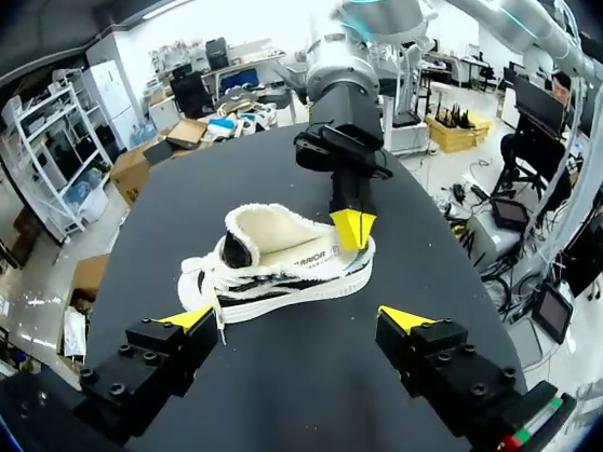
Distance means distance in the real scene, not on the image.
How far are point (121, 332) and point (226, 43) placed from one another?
15.023 ft

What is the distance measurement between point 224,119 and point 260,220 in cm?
135.8

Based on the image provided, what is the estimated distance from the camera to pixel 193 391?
0.205 m

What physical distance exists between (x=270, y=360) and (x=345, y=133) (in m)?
0.266

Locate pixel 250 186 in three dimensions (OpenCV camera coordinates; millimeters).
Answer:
(-106, -84, 463)

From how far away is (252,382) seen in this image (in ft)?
0.702

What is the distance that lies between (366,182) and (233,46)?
457.3 cm

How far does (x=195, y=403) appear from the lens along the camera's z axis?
0.192 m

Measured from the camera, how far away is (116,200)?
2.099 meters

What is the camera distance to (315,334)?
248 millimetres

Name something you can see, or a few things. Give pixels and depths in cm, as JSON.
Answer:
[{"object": "fleece-lined shoe", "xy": [275, 268], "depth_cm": 20.7}]

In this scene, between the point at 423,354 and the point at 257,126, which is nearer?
the point at 423,354

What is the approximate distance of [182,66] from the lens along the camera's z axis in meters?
2.291

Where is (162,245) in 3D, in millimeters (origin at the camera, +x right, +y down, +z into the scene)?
(-267, 37, 382)

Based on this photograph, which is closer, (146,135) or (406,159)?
(406,159)

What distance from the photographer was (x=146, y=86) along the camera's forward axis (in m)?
3.056

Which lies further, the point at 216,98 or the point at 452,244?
the point at 216,98

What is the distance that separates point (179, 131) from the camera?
122.1cm
